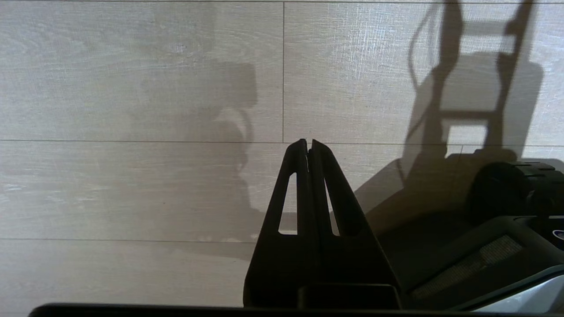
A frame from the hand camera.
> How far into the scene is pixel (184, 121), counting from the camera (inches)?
That's 17.5 in.
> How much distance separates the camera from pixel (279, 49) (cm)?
Roughly 39.8 cm from the viewpoint.
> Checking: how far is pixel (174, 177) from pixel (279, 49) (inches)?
Close to 10.6 in.
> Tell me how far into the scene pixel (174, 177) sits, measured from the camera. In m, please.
0.483 m.
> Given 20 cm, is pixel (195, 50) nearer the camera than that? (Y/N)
N
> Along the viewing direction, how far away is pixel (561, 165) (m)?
The camera is 0.458 m from pixel (561, 165).
